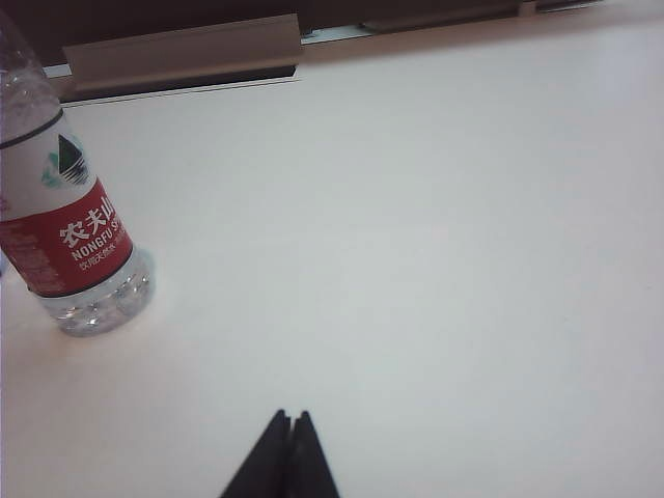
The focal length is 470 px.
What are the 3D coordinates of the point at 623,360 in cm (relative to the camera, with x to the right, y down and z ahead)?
(13.4, 5.3, 22.2)

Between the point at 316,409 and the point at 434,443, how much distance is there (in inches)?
2.23

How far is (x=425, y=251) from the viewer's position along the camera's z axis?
1.001ft

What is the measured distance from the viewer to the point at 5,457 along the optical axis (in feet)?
0.77

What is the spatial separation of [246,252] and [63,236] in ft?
0.39

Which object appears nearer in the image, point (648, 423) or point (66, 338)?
point (648, 423)

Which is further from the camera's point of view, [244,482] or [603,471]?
[603,471]

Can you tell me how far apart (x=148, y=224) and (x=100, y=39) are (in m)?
0.50

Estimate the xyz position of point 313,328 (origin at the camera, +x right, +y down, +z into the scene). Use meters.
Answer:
(-0.014, 0.046, 0.268)

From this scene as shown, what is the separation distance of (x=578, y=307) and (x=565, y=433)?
0.08m

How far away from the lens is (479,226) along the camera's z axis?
0.32 m

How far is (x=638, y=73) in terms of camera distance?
0.47m

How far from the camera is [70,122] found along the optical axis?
24.43 inches

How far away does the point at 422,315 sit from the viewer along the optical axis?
263 mm

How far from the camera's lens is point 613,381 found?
0.21m

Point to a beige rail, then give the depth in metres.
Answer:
(183,51), 0.695 metres

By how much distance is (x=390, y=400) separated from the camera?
8.83 inches

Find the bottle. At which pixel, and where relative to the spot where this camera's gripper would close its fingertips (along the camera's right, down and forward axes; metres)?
[62,228], offset (-0.133, -0.047, 0.148)

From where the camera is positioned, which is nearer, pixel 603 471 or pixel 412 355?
pixel 603 471
